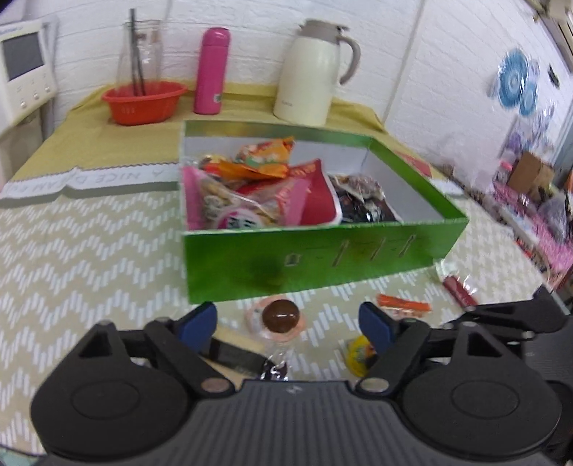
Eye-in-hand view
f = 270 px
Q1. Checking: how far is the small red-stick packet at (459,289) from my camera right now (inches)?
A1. 10in

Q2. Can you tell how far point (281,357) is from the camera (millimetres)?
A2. 170mm

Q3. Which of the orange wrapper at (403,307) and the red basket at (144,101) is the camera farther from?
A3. the red basket

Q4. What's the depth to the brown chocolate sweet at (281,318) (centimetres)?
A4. 18cm

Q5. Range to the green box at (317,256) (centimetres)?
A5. 20cm

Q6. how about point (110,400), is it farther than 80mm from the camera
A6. nope

